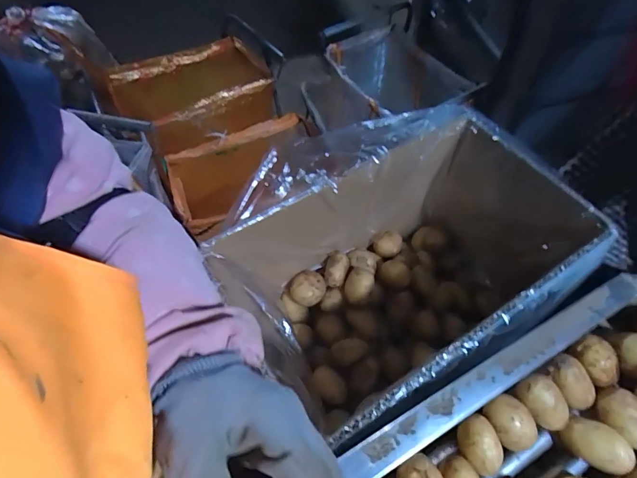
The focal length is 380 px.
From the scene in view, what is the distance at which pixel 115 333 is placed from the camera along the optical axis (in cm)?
19.1

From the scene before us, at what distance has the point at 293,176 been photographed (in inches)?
18.90

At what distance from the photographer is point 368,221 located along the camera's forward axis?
59.8 centimetres

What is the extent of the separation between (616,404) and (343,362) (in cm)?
31.7

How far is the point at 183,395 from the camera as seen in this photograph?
227 millimetres

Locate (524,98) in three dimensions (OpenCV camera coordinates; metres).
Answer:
(0.547, -0.373, 0.988)

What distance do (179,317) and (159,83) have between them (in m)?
1.134

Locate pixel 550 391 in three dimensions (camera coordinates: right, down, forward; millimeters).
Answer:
(199, 131, 320)

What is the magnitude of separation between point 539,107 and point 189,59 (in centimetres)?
88.4

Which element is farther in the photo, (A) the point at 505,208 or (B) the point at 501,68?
(B) the point at 501,68

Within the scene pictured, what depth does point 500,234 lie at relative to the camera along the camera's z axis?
56.9cm

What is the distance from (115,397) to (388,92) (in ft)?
3.237

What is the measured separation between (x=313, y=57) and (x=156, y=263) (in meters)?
1.906

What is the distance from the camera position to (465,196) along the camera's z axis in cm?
59.0

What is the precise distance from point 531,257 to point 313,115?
1.465 feet

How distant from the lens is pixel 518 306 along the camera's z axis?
0.365 metres

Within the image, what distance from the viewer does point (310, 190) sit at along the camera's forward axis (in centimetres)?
45.9

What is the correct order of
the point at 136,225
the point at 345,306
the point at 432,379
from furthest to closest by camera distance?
the point at 345,306
the point at 432,379
the point at 136,225

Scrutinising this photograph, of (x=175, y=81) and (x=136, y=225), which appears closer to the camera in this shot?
(x=136, y=225)

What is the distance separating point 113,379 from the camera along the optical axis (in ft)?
0.612

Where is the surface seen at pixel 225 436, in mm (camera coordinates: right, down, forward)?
(-50, 108, 212)

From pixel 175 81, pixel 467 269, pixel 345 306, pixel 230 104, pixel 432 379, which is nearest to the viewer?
pixel 432 379
